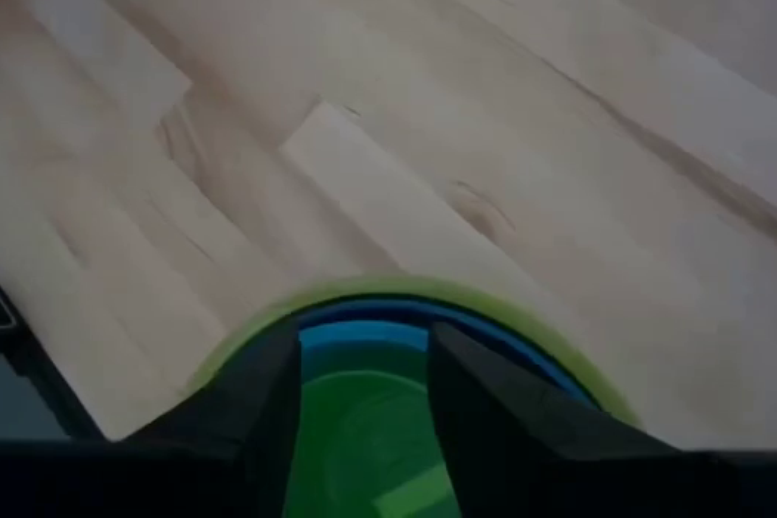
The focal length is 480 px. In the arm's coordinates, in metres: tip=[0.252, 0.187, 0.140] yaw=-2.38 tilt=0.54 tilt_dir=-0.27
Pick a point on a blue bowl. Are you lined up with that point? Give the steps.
Blue bowl: at (359, 338)
Spot straight below the gripper: (405, 323)
Error right in the image ≈ -0.018 m
Error up in the image ≈ -0.005 m
Image right, in the arm's axes = (cos(yaw), sin(yaw)) = (cos(-2.38), sin(-2.38)) = (-0.724, -0.690)
Image up, in the arm's axes = (-sin(yaw), cos(yaw)) = (0.690, -0.724)
Move = error right × image right + error up × image up = -0.018 × (-0.724, -0.690) + (-0.005) × (0.690, -0.724) = (0.010, 0.016) m
Goal = tip + move = (0.252, 0.187) + (0.010, 0.016) = (0.262, 0.203) m
Length of the move = √(0.010² + 0.016²) = 0.019 m
Lined up (within 0.02 m)? 0.019 < 0.02, so yes
